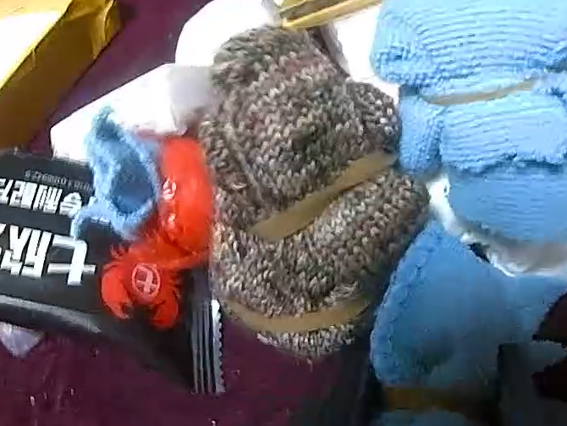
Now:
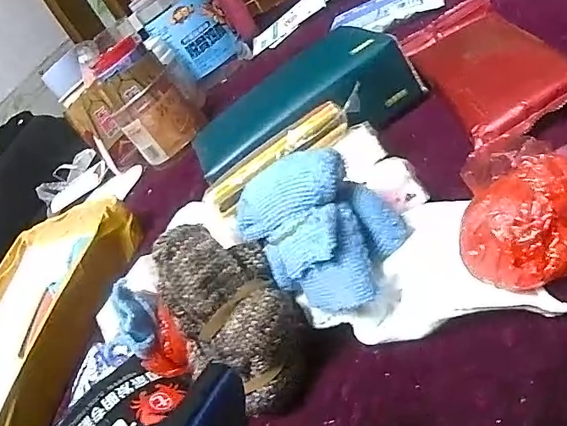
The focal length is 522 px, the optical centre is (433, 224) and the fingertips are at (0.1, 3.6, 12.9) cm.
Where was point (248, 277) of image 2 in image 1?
[369, 146]
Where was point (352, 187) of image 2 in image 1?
out of view
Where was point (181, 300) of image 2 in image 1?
[249, 164]
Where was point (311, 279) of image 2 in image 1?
[497, 180]
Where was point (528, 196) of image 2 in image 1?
out of view
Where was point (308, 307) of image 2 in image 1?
[442, 217]
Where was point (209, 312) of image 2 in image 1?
[295, 194]
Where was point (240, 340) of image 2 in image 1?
[339, 254]
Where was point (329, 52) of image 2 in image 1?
out of view
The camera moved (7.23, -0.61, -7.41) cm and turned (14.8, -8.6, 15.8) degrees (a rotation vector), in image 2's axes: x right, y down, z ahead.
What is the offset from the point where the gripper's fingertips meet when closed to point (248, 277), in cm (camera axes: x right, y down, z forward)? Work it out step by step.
Match in image 1: (369, 146)
Lens distortion: small
Corrected for the turn = (369, 146) rotated by (-14.8, 8.6, -15.8) degrees = (447, 290)
Disparity in x = 447 - 248 = 199 px
Pixels from centre = 447 - 433 = 14 px
Depth = (focal length × move right - pixels from centre × move ahead) / disparity = (522 × 7.23 - 14 × (-7.41)) / 199 = (3774.06 - (-103.74)) / 199 = 3877.8 / 199 = 19.5 cm
Right of the camera ≈ -7.2 cm
Down from the camera ≈ 2.1 cm
From the fingertips = (right, down, depth) - fingertips = (-7.2, 2.1, 19.5) - (0.1, 3.6, 12.9) = (-7.3, -1.5, 6.6) cm
If I closed now, would that point be between the fingertips? no
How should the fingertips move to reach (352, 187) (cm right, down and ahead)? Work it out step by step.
Match in image 1: out of view, so can't triangulate
Estimated depth ≈ 18.4 cm
Right of the camera = (x - centre x) × depth / focal length = (352 - 433) × 18.4 / 522 = -2.9 cm
Down from the camera = (y - centre y) × depth / focal length = (187 - 224) × 18.4 / 522 = -1.3 cm
From the fingertips = (right, down, depth) - fingertips = (-2.9, -1.3, 18.4) - (0.1, 3.6, 12.9) = (-3.0, -4.9, 5.5) cm
If I closed now, would that point be between the fingertips? no
